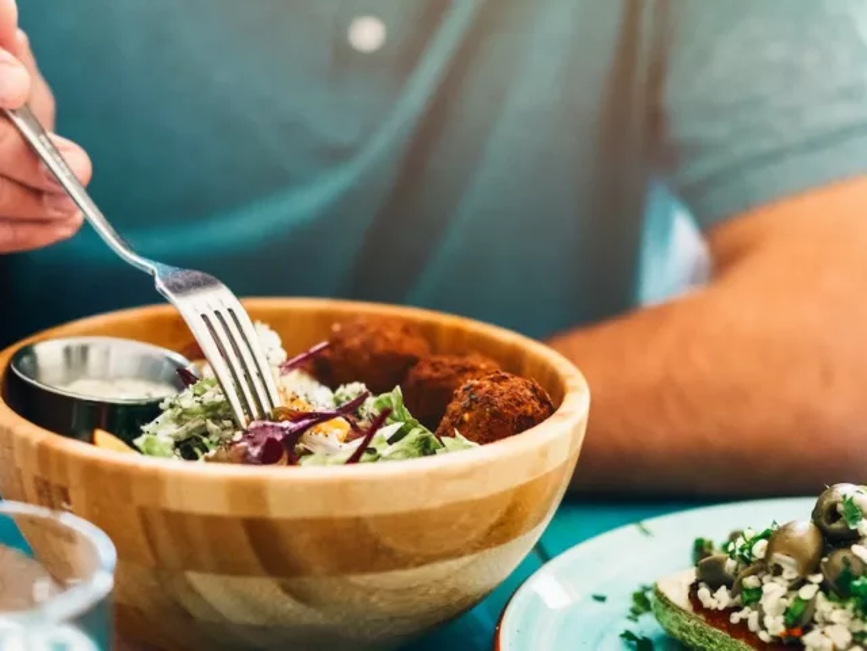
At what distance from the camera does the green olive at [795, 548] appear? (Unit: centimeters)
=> 52.3
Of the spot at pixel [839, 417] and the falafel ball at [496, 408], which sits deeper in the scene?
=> spot at pixel [839, 417]
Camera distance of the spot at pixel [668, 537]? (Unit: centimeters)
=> 61.1
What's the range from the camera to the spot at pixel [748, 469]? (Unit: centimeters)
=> 73.6
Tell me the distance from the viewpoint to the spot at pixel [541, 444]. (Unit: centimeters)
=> 50.0
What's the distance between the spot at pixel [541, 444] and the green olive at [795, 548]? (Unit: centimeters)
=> 10.3
